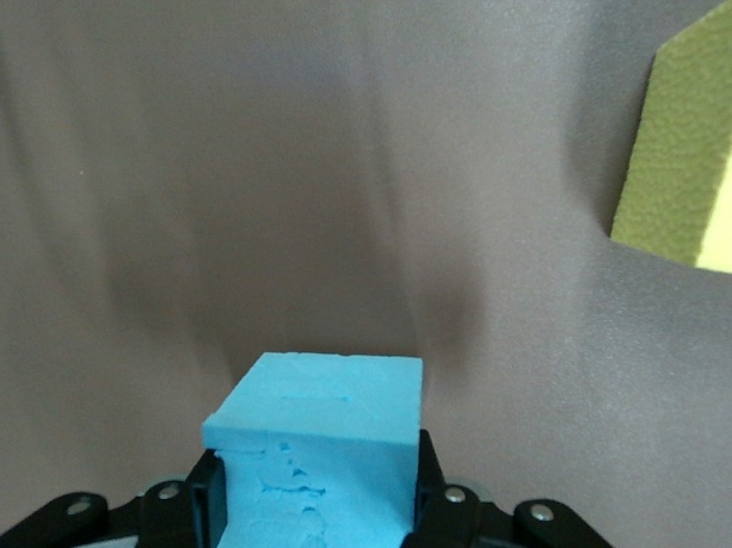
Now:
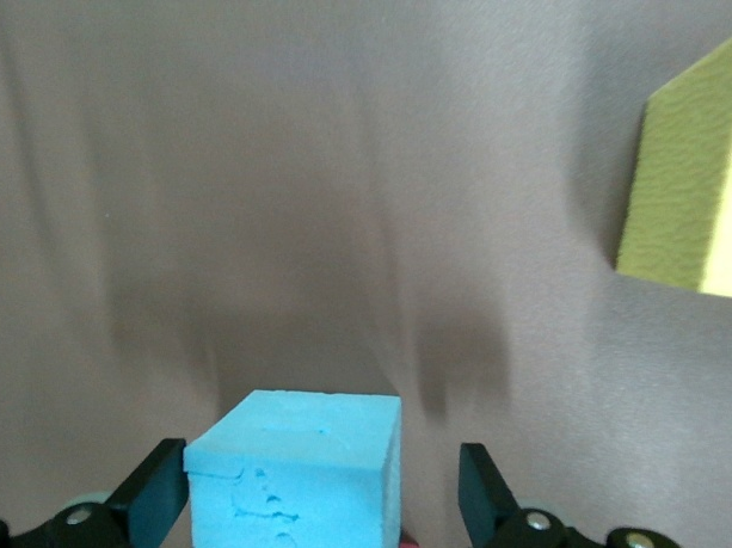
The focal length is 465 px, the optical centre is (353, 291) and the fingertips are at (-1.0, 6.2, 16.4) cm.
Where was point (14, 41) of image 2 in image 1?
out of view
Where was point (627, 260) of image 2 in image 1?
[622, 228]
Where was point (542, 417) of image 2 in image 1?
[527, 385]
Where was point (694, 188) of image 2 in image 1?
[697, 153]
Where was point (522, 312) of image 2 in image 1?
[512, 279]
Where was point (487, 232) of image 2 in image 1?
[478, 195]
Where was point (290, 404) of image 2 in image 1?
[306, 367]
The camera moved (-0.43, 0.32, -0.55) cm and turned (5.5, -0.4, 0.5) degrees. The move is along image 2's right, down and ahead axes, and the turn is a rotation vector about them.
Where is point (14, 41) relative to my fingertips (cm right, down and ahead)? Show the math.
Same point in image 1: out of view, so can't triangulate
Depth by eye ≈ 20.2 cm
Right of the camera ≈ -14.9 cm
Down from the camera ≈ -11.0 cm
From the fingertips = (right, down, depth) − fingertips = (-14.9, -11.0, 20.2) − (-1.0, 6.2, 16.4) = (-13.9, -17.2, 3.8) cm
Would the fingertips close on that exact spot? no
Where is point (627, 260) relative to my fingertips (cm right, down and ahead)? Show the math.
Same point in image 1: (622, 228)
Lens distortion: small, but the point shifts too little to triangulate reliably
Depth by eye ≈ 15.1 cm
Right of the camera = (x − centre x) × depth ÷ focal length = (627 − 353) × 15.1 ÷ 465 = 8.9 cm
Down from the camera = (y − centre y) × depth ÷ focal length = (260 − 291) × 15.1 ÷ 465 = -1.0 cm
From the fingertips = (right, down, depth) − fingertips = (8.9, -1.0, 15.1) − (-1.0, 6.2, 16.4) = (9.9, -7.2, -1.3) cm
Would the fingertips close on that exact spot? no
